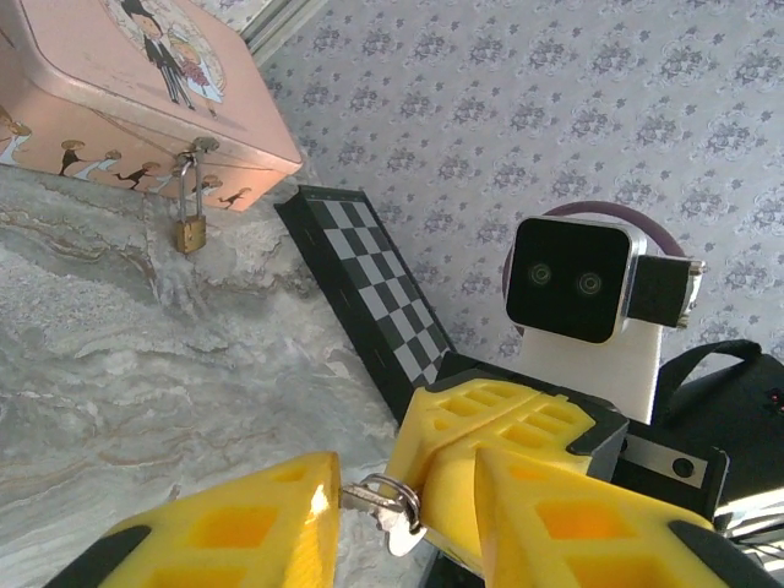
- planar gripper move to the pink picture tin at (113, 85): Left 7.3 in and up 2.4 in.
- the pink picture tin at (113, 85) along-axis offset from the fingertips: 10.2 in.
